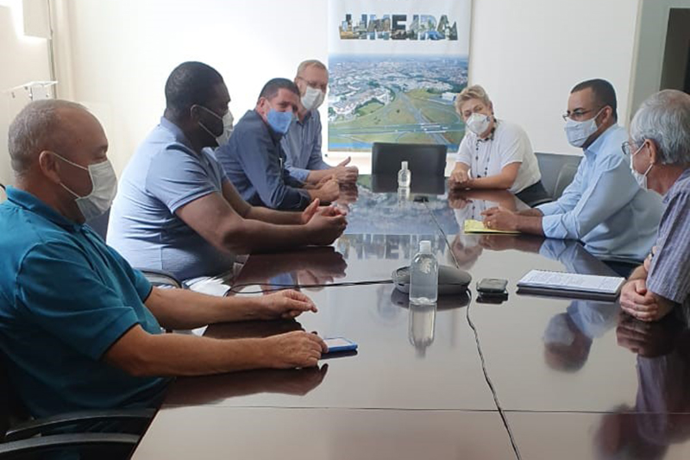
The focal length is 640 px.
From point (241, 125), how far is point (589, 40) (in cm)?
310

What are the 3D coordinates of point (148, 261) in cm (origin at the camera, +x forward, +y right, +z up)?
(240, -73, -12)

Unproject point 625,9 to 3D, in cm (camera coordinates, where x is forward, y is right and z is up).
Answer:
(489, 213, 167)

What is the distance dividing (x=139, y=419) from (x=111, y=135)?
409 centimetres

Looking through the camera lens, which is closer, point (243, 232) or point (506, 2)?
point (243, 232)

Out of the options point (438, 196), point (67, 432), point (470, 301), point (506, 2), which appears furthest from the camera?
point (506, 2)

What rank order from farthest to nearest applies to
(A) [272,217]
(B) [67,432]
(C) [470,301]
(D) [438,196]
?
(D) [438,196], (A) [272,217], (C) [470,301], (B) [67,432]

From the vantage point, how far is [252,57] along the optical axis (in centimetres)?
502

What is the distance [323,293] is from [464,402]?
724mm

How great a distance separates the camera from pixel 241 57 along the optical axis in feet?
16.4

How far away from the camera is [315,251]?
2.35 m

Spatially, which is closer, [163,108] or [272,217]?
[272,217]

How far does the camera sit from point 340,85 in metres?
5.13

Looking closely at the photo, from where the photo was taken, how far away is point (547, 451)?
41.1 inches

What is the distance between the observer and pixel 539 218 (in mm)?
2660

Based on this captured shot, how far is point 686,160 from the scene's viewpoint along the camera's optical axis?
173cm

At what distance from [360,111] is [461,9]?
110cm

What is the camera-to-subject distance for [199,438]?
1079mm

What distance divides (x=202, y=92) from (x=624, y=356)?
167 cm

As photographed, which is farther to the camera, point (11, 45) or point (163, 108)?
point (163, 108)

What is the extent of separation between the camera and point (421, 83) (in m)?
5.16

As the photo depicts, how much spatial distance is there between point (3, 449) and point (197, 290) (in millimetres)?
1252

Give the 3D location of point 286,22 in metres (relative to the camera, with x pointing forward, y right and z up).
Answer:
(4.98, -0.45, 1.61)
